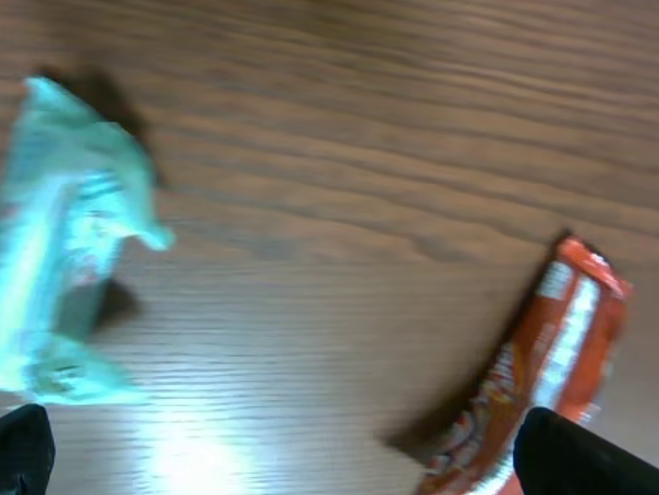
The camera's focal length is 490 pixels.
The straight-line distance between the gripper tips and the packet located at <552, 361> is 20 centimeters.
